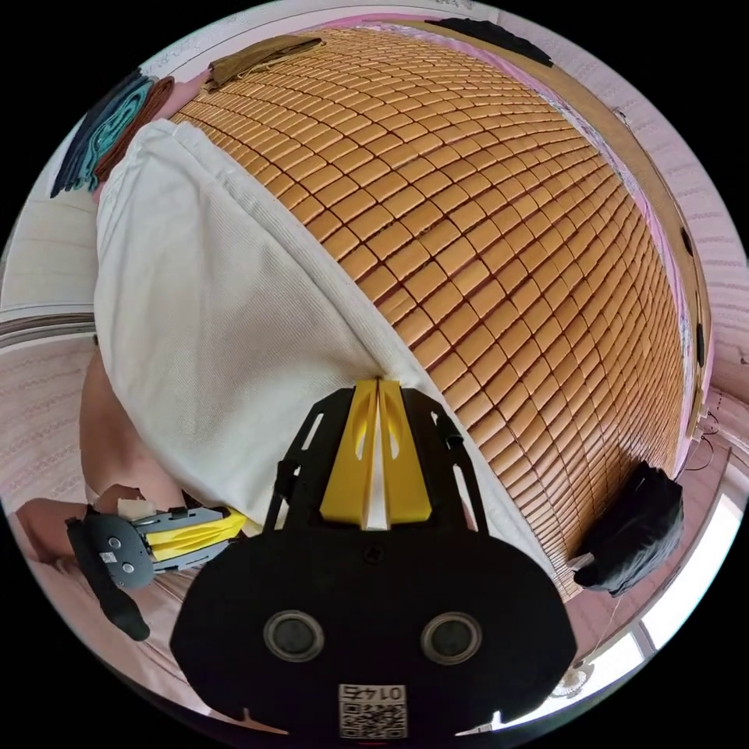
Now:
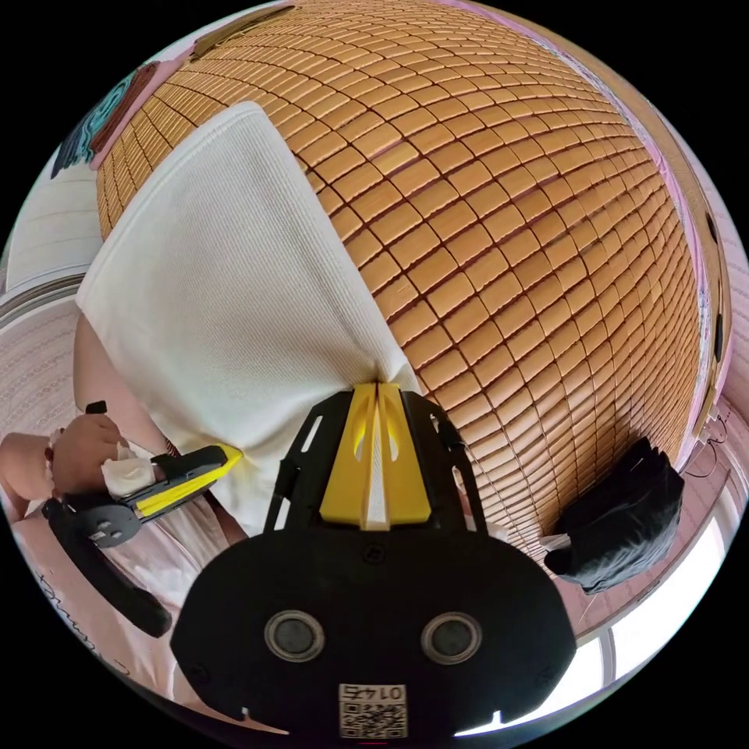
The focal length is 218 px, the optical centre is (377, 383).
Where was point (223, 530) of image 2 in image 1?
hidden
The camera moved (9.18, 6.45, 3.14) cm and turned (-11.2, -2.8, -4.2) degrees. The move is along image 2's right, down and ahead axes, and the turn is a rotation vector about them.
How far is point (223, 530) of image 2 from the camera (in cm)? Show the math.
In image 1: hidden, so can't triangulate
Depth ≈ 30.8 cm
